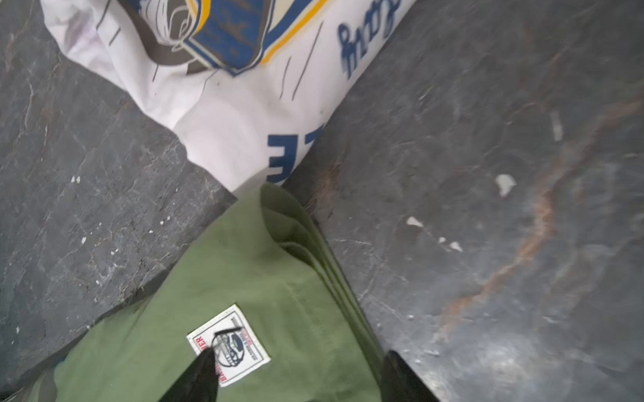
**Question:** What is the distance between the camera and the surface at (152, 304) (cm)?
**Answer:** Around 16.3 centimetres.

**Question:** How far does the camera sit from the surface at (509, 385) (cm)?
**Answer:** Around 14.2 centimetres.

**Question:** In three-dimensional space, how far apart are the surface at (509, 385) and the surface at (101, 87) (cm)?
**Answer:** Around 34.9 centimetres.

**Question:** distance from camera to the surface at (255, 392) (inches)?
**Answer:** Around 6.2 inches.

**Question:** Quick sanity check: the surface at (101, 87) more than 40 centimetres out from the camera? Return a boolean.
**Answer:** False

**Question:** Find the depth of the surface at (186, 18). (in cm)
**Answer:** Around 16.6 centimetres.

